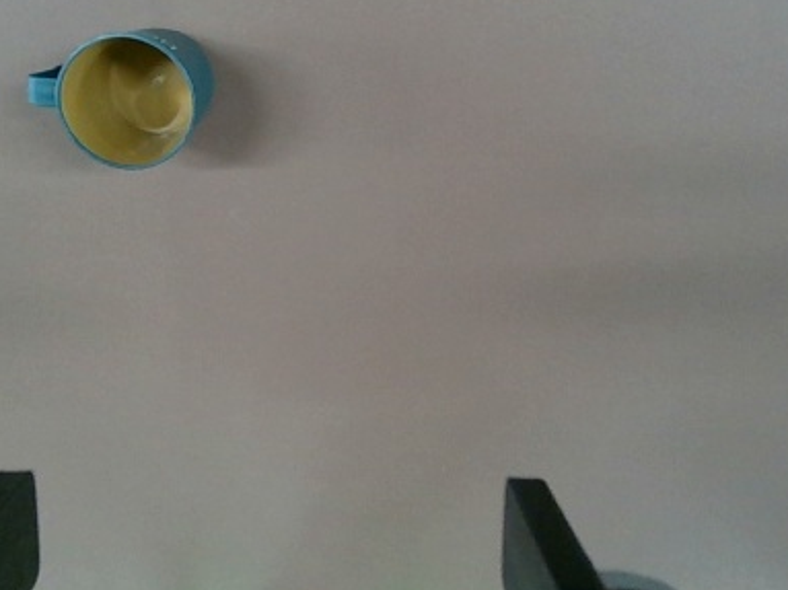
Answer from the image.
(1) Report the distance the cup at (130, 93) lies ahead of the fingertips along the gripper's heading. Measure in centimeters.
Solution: Roughly 41.1 centimeters.
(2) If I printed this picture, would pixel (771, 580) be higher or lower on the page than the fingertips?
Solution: Pixel (771, 580) is lower in the picture.
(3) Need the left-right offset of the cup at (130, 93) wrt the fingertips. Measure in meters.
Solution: Probably 0.126 meters to the left.
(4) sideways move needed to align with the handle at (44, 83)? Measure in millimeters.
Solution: About 160 millimeters to the left.
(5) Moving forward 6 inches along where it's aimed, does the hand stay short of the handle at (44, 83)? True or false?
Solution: True
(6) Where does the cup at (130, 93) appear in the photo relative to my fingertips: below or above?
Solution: The cup at (130, 93) appears above the fingertips in the photo.
